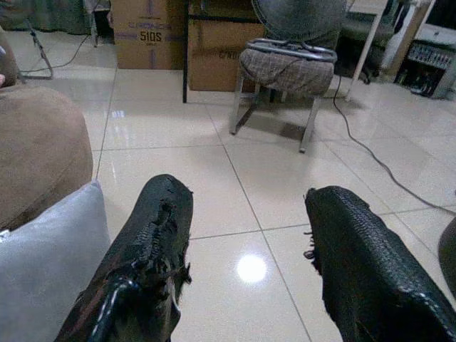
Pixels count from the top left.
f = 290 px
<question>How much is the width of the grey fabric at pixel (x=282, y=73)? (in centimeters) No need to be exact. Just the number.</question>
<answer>14</answer>
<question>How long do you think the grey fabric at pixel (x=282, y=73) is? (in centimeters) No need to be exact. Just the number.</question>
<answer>37</answer>
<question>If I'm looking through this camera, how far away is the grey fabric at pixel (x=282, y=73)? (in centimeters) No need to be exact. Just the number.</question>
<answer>120</answer>
